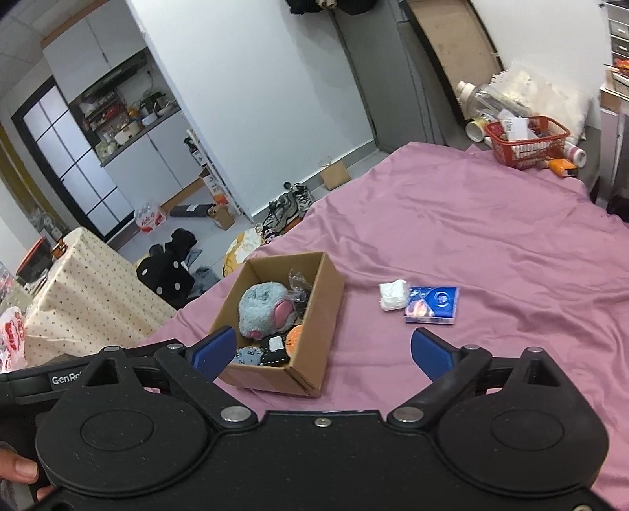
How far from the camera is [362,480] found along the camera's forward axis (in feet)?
0.128

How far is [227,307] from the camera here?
17.11 inches

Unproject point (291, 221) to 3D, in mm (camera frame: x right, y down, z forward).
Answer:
(-169, -199, 1533)

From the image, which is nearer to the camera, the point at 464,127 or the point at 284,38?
the point at 464,127

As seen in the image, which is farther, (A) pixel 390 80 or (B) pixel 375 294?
(A) pixel 390 80

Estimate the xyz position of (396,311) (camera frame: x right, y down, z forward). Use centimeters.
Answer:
(10.8, 7.7, 41.6)

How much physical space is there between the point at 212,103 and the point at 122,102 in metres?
1.749

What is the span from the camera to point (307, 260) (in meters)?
0.455

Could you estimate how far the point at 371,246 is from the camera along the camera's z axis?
53.3cm

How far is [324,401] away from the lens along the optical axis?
1.169 ft

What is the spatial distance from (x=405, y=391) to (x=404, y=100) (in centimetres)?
140.8

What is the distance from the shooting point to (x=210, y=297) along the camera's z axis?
60.1 cm

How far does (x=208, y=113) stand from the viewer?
3.922 feet

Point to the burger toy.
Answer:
(294, 337)

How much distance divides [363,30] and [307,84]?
0.426m

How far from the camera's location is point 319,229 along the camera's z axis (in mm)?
617

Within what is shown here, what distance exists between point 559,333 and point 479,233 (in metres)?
0.226

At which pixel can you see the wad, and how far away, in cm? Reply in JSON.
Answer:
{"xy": [392, 295], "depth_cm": 41.2}

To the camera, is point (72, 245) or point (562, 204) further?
point (72, 245)
